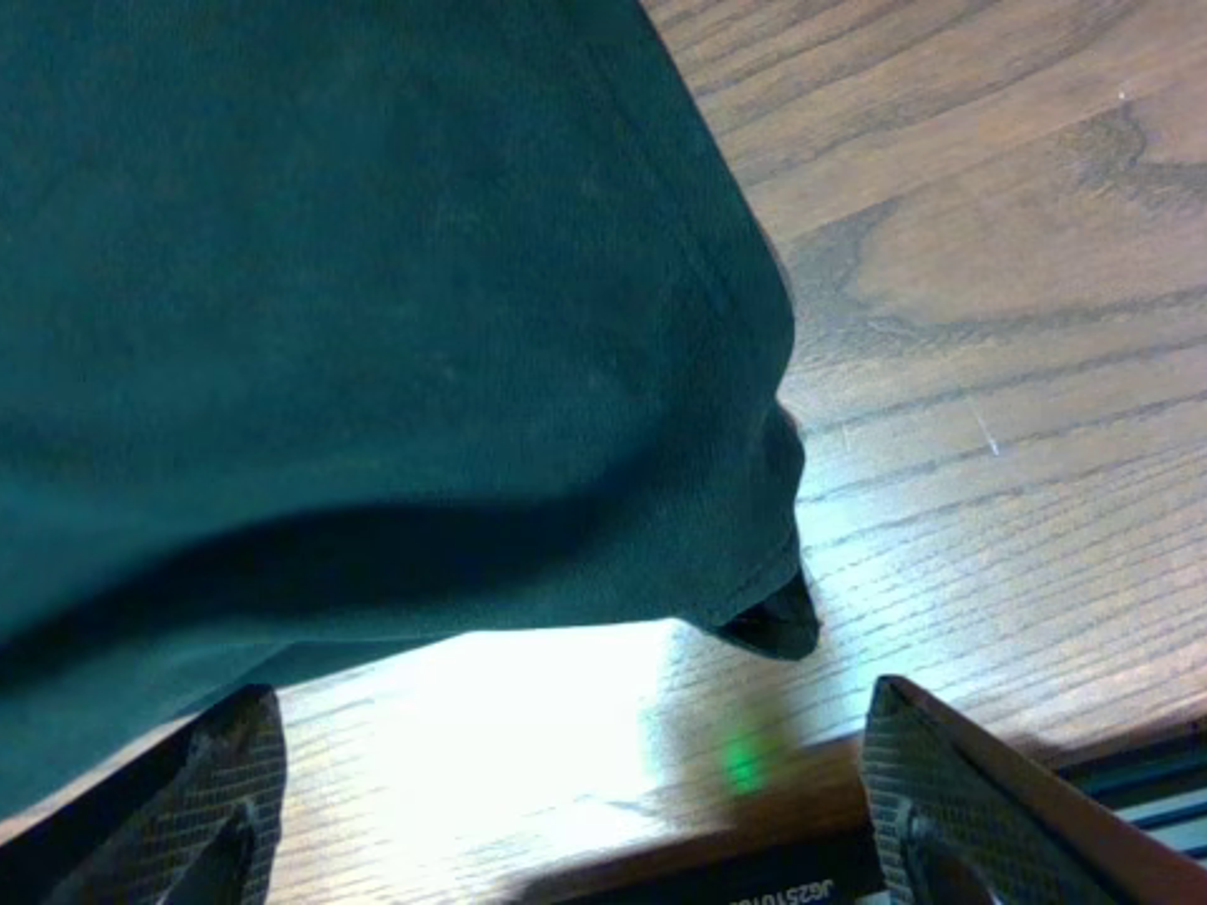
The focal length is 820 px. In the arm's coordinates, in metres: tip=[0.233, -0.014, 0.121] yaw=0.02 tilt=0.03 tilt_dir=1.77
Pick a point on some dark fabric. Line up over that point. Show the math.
Dark fabric: pixel (282, 328)
Spot straight below the gripper: (573, 405)
Gap right in the picture ≈ -0.070 m
Gap up in the picture ≈ 0.019 m
Picture right, in the arm's axes = (cos(yaw), sin(yaw)) = (cos(0.02), sin(0.02)) = (1.000, 0.020)
Picture up, in the arm's axes = (-sin(yaw), cos(yaw)) = (-0.020, 1.000)
Move = gap right × picture right + gap up × picture up = -0.070 × (1.000, 0.020) + 0.019 × (-0.020, 1.000) = (-0.070, 0.018) m
Target = tip + move = (0.233, -0.014) + (-0.070, 0.018) = (0.163, 0.004) m
Length of the move = √((-0.070)² + 0.018²) = 0.072 m
Lined up already (within 0.02 m)? 0.072 ≥ 0.02, so no
